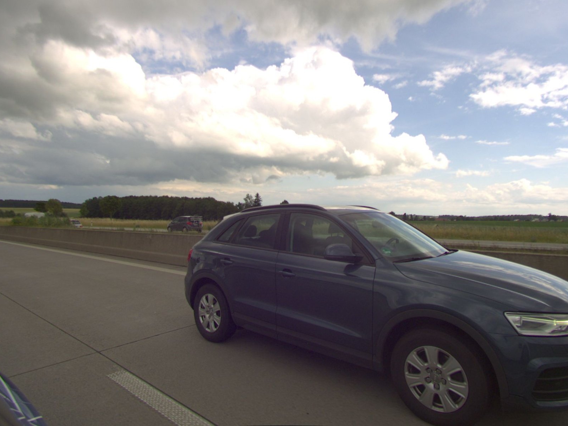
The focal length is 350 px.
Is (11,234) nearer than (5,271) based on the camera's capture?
No

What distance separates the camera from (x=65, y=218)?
22.9 meters

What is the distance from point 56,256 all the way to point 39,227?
9098 millimetres

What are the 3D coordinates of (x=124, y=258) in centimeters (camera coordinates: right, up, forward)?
(-579, -158, 1268)

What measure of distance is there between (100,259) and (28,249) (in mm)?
7834

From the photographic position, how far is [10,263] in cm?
1164

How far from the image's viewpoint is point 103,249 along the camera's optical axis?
14140mm

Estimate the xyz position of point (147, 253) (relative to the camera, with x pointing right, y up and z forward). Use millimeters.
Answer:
(-4742, -1346, 12060)

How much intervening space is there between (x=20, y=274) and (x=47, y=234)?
36.4 feet

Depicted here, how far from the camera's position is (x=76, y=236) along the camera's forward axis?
16.4 meters

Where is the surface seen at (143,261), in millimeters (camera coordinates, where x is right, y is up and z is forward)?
(-4845, -1599, 11968)

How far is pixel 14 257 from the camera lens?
1370 cm

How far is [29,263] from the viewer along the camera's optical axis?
11.9 m

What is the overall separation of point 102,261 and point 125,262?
1210mm

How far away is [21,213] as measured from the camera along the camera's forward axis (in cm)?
2675

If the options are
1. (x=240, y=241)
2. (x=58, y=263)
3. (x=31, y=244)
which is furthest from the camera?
(x=31, y=244)

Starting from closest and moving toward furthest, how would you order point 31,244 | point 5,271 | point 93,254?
point 5,271
point 93,254
point 31,244

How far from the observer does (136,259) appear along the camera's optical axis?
1218 cm

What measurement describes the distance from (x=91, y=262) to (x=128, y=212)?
713 centimetres

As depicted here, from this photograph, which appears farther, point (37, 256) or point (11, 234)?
point (11, 234)

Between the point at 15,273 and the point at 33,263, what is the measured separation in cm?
228

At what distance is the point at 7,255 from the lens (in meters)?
14.4

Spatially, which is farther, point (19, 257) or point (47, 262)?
point (19, 257)
